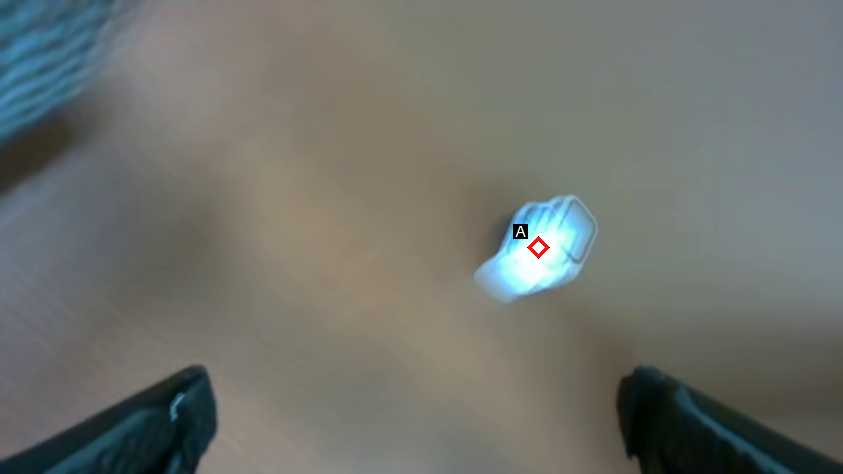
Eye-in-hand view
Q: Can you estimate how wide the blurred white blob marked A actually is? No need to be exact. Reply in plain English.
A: Maybe 0.13 m.
